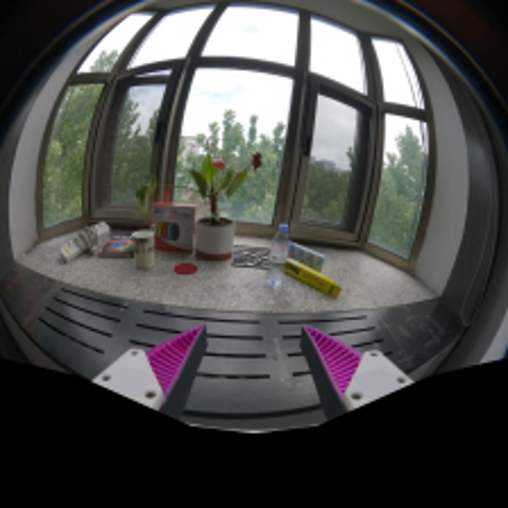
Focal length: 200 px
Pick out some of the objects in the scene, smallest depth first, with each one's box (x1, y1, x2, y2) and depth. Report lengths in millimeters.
white cup: [132, 229, 154, 270], 622 mm
clear plastic bottle: [265, 225, 290, 288], 646 mm
red round coaster: [175, 263, 197, 274], 716 mm
potted plant: [136, 175, 159, 220], 720 mm
yellow box: [283, 259, 340, 297], 775 mm
potted plant: [190, 143, 263, 261], 789 mm
red and white box: [152, 202, 197, 252], 823 mm
light blue box: [288, 243, 327, 272], 862 mm

